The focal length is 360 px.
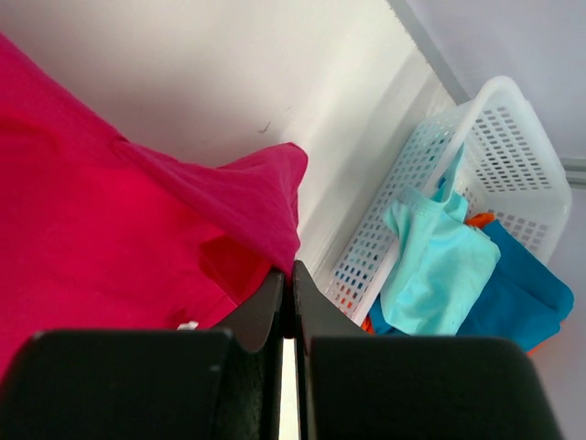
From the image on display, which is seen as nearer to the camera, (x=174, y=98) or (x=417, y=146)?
(x=174, y=98)

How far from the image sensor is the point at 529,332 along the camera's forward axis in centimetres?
38.2

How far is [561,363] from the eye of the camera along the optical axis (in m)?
0.405

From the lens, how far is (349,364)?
0.032 meters

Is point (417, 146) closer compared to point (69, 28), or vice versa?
point (69, 28)

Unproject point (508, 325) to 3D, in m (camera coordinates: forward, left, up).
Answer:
(0.389, -0.235, -0.116)

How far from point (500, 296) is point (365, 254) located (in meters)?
0.185

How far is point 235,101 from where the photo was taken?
328mm

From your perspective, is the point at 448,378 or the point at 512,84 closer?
the point at 448,378

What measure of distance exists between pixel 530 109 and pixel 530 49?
6.6 centimetres

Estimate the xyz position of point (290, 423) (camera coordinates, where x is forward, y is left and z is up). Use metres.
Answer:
(0.071, 0.001, -0.041)

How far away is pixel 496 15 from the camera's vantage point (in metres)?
0.364

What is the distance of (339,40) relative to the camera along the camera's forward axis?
367mm

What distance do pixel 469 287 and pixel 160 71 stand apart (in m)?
0.383

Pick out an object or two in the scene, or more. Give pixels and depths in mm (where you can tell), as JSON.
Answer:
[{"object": "cloth", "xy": [266, 188]}, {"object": "basket", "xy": [513, 137], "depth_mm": 406}]

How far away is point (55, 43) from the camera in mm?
257

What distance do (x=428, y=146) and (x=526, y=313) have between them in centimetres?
21.5

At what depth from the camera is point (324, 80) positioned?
36.7 cm
